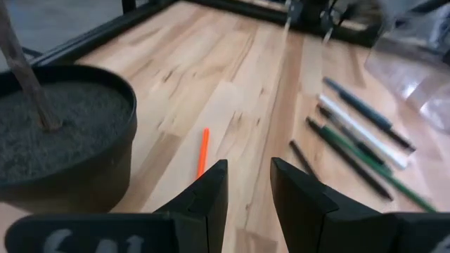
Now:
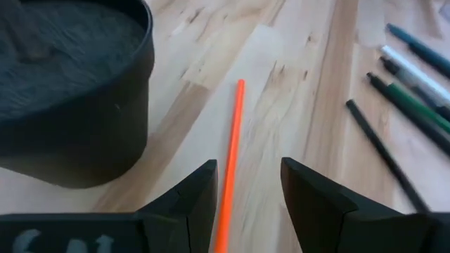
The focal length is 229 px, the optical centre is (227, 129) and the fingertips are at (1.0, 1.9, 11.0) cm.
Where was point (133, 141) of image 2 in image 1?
[120, 183]
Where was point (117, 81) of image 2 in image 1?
[114, 145]
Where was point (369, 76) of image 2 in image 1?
[307, 120]
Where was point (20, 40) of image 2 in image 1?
[45, 117]
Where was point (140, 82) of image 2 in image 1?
[128, 142]
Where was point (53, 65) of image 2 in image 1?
[66, 134]
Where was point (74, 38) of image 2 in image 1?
[79, 112]
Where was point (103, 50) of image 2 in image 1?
[100, 120]
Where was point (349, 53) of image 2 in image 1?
[293, 102]
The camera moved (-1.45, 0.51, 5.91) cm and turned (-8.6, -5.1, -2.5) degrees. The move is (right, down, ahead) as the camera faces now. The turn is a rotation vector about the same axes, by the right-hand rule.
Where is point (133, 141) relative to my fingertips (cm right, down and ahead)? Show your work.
In image 1: (120, 183)
Lens distortion: small, but the point shifts too little to triangulate reliably
Depth ≈ 15.5 cm
Right of the camera = (x − centre x) × depth ÷ focal length = (133 − 227) × 15.5 ÷ 229 = -6.4 cm
Down from the camera = (y − centre y) × depth ÷ focal length = (141 − 129) × 15.5 ÷ 229 = 0.8 cm
Offset = (right, down, depth) − fingertips = (-6.4, 0.8, 15.5) − (1.0, 1.9, 11.0) = (-7.4, -1.1, 4.5) cm
Between the fingers? no
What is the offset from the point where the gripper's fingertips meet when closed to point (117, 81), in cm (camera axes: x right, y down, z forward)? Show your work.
In image 1: (114, 145)
Lens distortion: small
With the camera's turn undone = (114, 145) rotated by (8.6, 5.1, 2.5) degrees = (138, 106)
Shift in y = 106 − 81 = 25 px
Pixels from centre = 106 − 129 = -23 px
Depth = (focal length × move down − pixels from centre × move ahead) ÷ shift = (229 × 0.51 − (-23) × 5.91) ÷ 25 = (116.79 − (-135.93)) ÷ 25 = 252.72 ÷ 25 = 10.1 cm
Right of the camera = (x − centre x) × depth ÷ focal length = (117 − 227) × 10.1 ÷ 229 = -4.9 cm
Down from the camera = (y − centre y) × depth ÷ focal length = (81 − 129) × 10.1 ÷ 229 = -2.1 cm
Offset = (right, down, depth) − fingertips = (-4.9, -2.1, 10.1) − (1.0, 1.9, 11.0) = (-5.9, -4.0, -0.9) cm
Between the fingers? no
